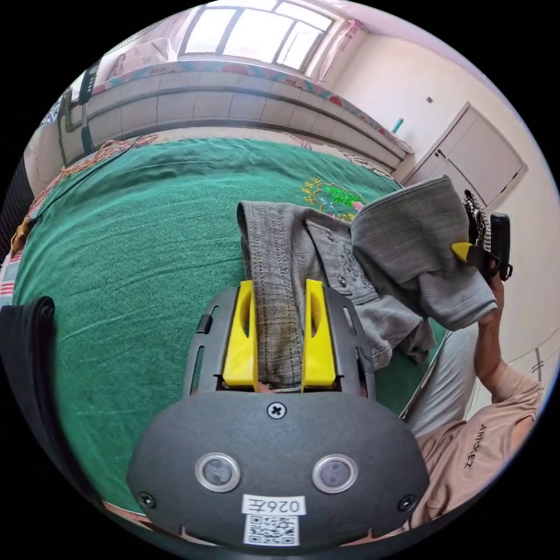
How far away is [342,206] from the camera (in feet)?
1.668

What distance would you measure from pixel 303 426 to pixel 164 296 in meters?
0.268

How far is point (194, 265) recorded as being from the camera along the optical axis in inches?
10.32

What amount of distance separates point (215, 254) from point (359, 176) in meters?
0.876

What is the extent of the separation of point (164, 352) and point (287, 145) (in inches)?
34.31

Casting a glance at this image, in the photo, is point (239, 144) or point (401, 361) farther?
point (239, 144)

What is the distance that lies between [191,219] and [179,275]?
0.438ft

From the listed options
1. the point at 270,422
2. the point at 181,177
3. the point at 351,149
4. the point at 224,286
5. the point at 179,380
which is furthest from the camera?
the point at 351,149

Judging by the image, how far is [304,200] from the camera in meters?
0.453

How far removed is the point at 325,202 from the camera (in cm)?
48.5

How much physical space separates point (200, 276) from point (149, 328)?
11.9 centimetres

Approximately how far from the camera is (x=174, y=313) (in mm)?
219

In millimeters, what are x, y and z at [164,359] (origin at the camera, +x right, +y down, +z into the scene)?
(-168, 107, 187)

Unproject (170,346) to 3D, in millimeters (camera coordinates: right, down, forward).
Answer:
(-162, 89, 197)

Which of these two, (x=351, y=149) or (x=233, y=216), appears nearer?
(x=233, y=216)

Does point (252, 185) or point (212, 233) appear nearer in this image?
point (212, 233)

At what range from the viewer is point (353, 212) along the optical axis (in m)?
0.516

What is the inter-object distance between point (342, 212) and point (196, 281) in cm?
48.0

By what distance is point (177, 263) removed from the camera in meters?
0.253

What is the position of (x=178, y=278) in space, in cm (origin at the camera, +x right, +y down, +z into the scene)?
(-17.3, -1.2, 24.4)

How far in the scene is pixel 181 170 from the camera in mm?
367

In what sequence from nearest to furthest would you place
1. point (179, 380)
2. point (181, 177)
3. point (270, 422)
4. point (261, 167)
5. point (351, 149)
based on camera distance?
point (270, 422), point (179, 380), point (181, 177), point (261, 167), point (351, 149)

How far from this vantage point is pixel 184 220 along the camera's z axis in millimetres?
293
